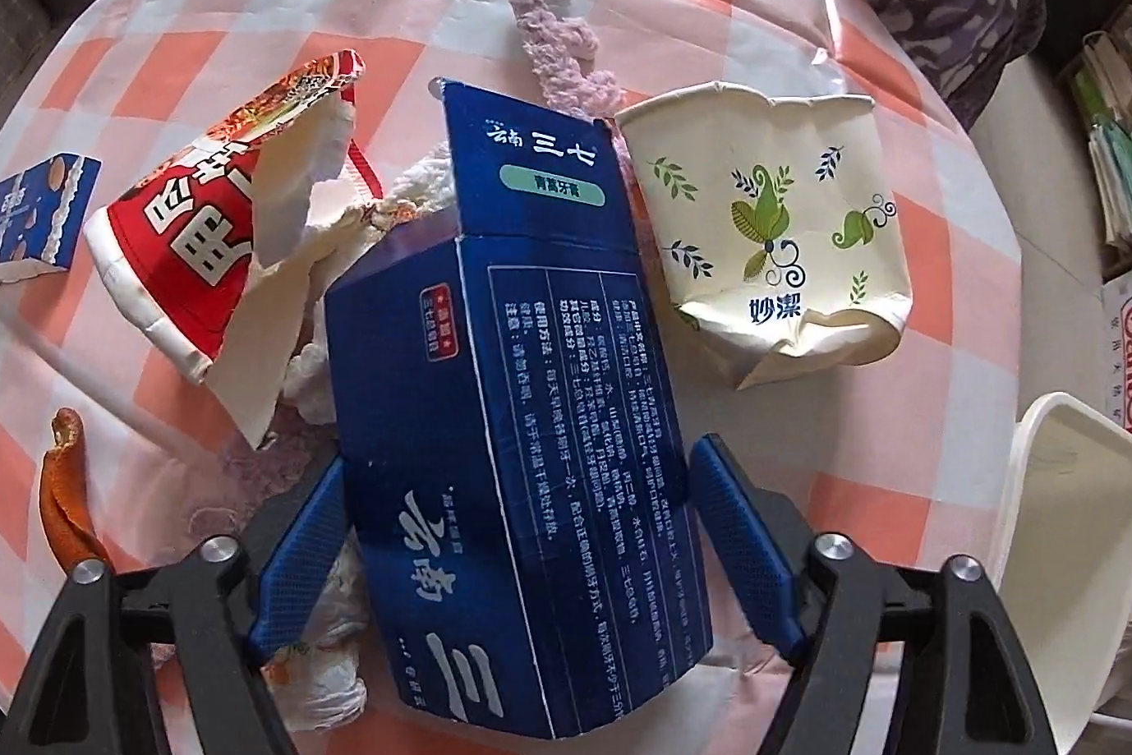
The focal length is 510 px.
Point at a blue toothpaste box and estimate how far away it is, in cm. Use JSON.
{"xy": [517, 485], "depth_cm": 8.5}
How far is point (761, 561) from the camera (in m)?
0.074
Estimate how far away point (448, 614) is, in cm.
8.7
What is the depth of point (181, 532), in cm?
12.9
